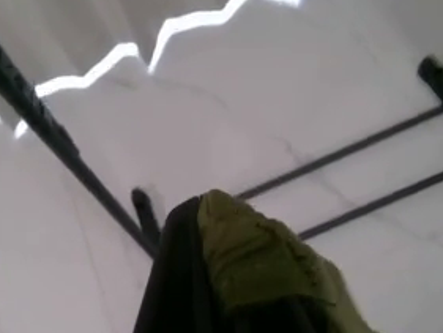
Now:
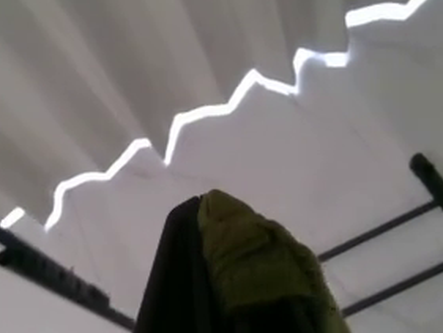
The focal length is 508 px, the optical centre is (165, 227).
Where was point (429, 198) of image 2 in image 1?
[437, 103]
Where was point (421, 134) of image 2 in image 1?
[431, 40]
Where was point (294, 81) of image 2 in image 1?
out of view
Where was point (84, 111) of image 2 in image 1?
out of view
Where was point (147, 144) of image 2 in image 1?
[132, 50]
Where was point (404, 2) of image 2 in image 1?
out of view
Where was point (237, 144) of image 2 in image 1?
[230, 53]
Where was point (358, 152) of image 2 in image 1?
[361, 60]
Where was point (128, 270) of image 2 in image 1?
[103, 180]
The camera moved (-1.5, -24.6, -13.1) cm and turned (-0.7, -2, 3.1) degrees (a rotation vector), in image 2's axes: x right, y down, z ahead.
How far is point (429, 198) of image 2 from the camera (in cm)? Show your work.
Match in image 1: (437, 103)
Lens distortion: small
Without the rotation = (437, 103) rotated by (0.7, 2, -3.1) degrees = (454, 79)
Disparity in y = 79 - 198 = -119 px
Pixels from centre = 79 - 227 = -148 px
Depth = (focal length * move down - pixels from centre * move ahead) / disparity = (508 * (-24.6) - (-148) * (-13.1)) / (-119) = (-12496.8 - 1938.8) / (-119) = -14435.6 / (-119) = 121.3 cm
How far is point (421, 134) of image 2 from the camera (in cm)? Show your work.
Match in image 1: (431, 40)
Lens distortion: small
Without the rotation = (431, 40) rotated by (0.7, 2, -3.1) degrees = (444, 14)
Disparity in y = 14 - 134 = -120 px
Pixels from centre = 14 - 227 = -213 px
Depth = (focal length * move down - pixels from centre * move ahead) / disparity = (508 * (-24.6) - (-213) * (-13.1)) / (-120) = (-12496.8 - 2790.3) / (-120) = -15287.1 / (-120) = 127.4 cm
